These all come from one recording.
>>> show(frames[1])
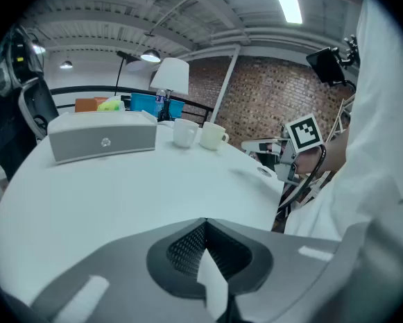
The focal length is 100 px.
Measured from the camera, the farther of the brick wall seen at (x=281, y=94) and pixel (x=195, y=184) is the brick wall seen at (x=281, y=94).
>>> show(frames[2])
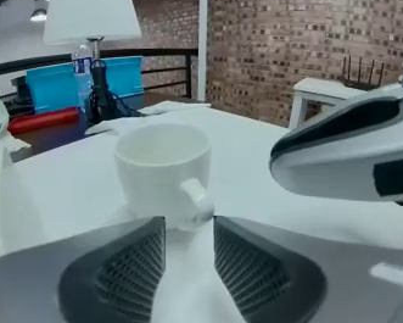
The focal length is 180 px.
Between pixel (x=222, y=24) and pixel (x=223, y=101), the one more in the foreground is pixel (x=222, y=24).
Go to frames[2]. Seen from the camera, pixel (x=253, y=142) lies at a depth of 32 centimetres.
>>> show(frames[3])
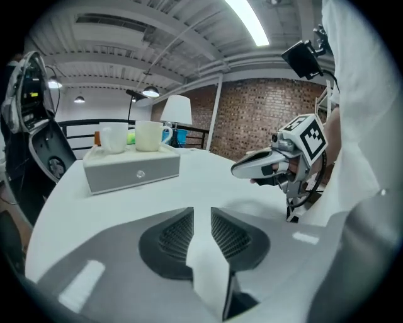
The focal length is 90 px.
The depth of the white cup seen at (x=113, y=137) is 18 centimetres.
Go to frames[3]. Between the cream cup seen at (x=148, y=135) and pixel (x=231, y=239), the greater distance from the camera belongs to the cream cup seen at (x=148, y=135).
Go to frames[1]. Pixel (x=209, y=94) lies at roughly 241 centimetres from the camera.
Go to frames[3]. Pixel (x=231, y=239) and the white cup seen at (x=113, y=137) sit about 29 centimetres from each other.
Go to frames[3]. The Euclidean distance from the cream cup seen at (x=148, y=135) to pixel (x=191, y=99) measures 343 centimetres.
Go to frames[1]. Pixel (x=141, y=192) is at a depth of 15 centimetres.
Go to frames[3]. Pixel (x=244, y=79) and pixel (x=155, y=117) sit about 494 centimetres from each other.
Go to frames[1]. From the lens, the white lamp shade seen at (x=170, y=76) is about 43 centimetres away.
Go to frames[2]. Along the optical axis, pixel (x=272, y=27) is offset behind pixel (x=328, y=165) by 136 centimetres.
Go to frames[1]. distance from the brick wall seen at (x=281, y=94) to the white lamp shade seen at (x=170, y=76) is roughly 194 centimetres
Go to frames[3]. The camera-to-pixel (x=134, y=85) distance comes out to 305 centimetres.
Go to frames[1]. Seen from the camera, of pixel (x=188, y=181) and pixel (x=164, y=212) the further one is pixel (x=188, y=181).
